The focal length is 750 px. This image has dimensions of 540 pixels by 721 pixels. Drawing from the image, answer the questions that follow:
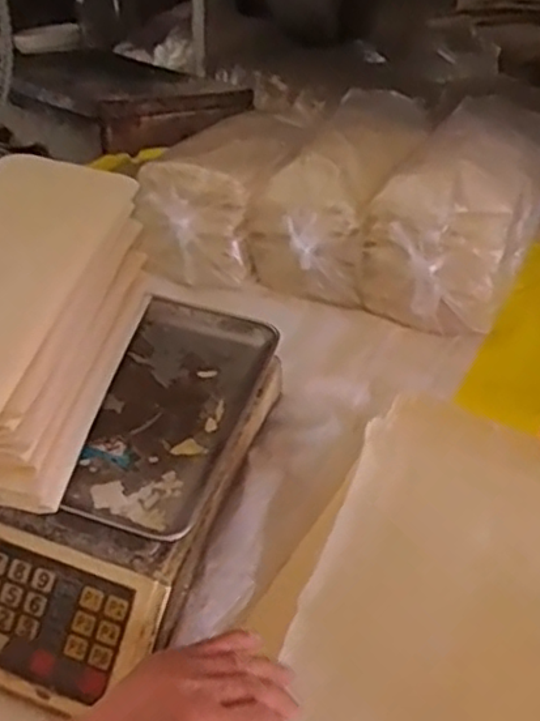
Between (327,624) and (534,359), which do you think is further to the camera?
(534,359)

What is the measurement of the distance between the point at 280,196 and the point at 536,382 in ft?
1.040

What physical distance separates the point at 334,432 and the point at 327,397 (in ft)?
0.129

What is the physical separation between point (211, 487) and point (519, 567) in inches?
9.48

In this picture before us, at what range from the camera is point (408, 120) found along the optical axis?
0.934m

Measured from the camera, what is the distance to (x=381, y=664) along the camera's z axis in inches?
19.95

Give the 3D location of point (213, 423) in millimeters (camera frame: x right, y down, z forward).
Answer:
(-42, 47, 552)

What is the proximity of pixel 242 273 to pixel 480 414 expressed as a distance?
293mm

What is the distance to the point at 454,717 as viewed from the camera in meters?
0.489

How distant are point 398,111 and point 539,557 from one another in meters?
0.586

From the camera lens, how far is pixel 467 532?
582 mm

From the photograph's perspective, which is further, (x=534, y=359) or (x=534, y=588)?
(x=534, y=359)

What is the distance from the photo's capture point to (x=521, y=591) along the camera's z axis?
0.552 metres

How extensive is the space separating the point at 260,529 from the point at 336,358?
207mm

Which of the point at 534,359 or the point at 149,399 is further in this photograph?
the point at 534,359

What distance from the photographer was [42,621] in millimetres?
473

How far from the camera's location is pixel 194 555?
0.506 m

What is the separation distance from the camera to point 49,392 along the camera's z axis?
0.468 m

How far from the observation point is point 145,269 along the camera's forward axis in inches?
32.16

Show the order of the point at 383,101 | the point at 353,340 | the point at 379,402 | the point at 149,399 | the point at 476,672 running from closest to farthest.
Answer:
the point at 476,672 → the point at 149,399 → the point at 379,402 → the point at 353,340 → the point at 383,101

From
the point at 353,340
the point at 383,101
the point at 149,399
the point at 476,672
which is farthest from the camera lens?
the point at 383,101

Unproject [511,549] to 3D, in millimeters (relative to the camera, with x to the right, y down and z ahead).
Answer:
(180, 142, 576)

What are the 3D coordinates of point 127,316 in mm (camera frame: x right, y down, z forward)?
(-116, -35, 599)
